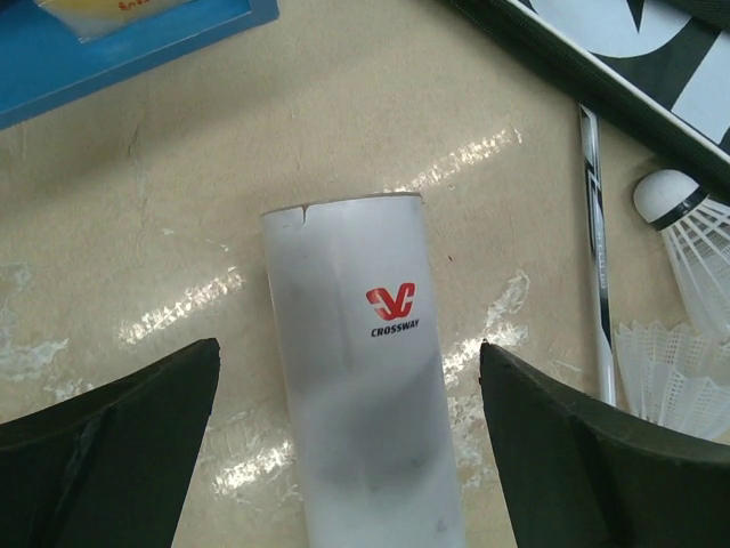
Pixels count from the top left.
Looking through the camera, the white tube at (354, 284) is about 15.2 centimeters away.
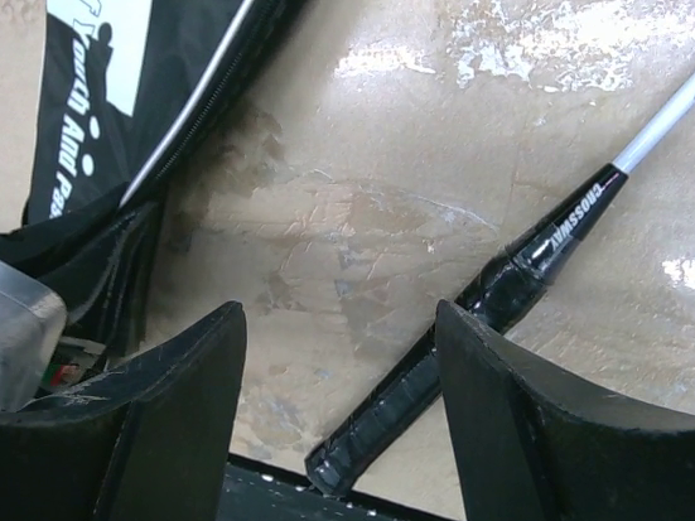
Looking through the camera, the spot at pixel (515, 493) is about 8.0 centimeters away.
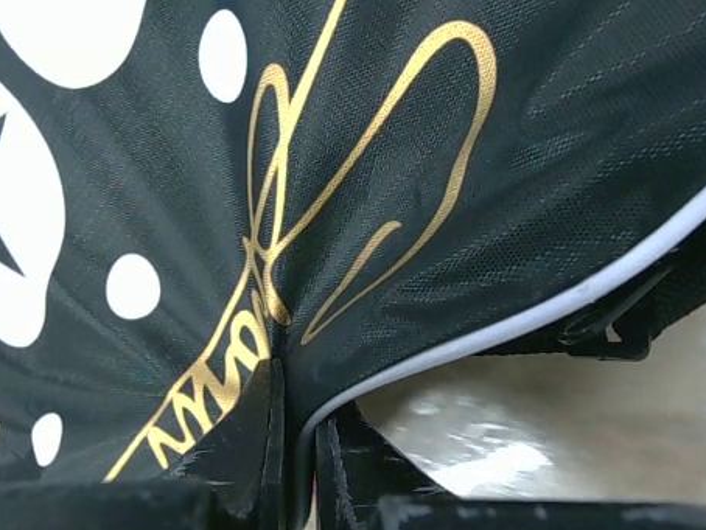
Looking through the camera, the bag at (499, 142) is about 11.7 centimeters away.
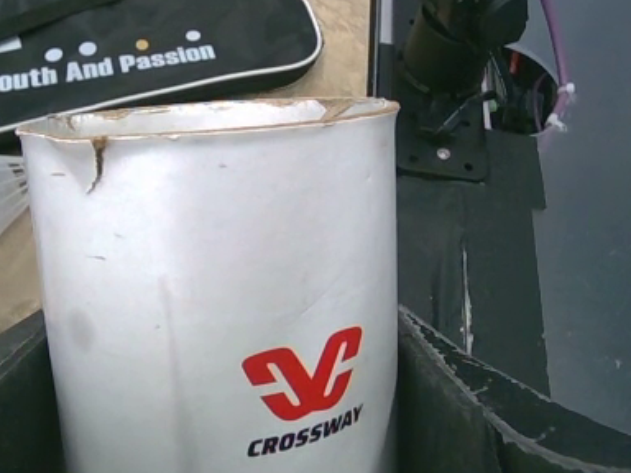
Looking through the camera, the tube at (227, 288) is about 8.6 centimeters away.
